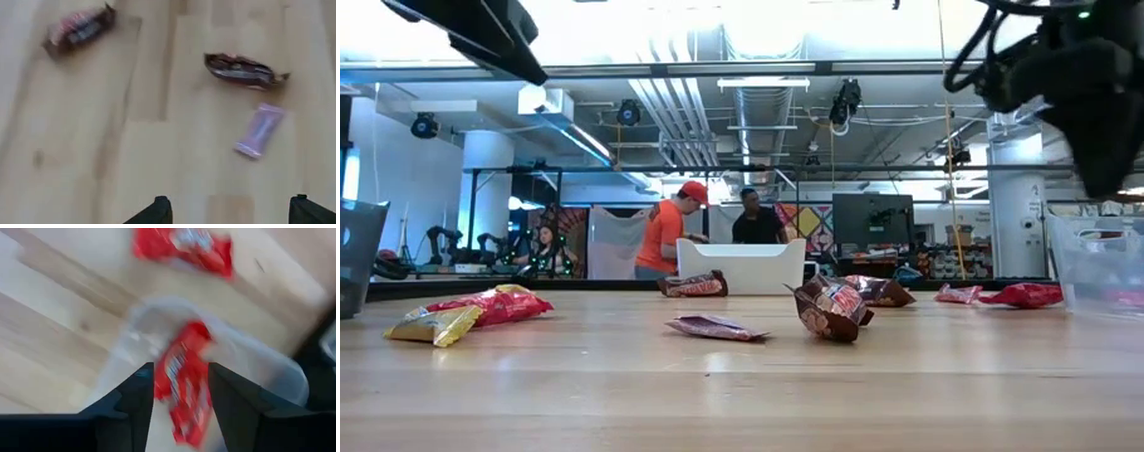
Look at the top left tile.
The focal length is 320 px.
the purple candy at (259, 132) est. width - 0.024 meters.
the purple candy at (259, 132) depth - 0.306 meters.
